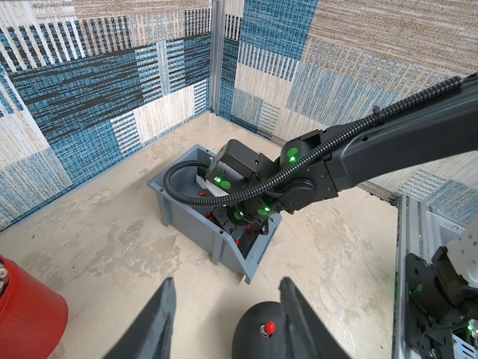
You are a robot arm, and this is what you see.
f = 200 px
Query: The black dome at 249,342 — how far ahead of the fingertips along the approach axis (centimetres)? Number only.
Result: 7.5
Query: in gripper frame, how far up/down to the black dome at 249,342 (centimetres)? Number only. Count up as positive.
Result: -20.4
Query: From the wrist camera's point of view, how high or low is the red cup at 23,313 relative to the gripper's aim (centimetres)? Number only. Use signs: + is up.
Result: -15.9
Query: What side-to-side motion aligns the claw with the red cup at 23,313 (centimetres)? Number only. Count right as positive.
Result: -24.5
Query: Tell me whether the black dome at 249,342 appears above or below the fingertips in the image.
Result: below
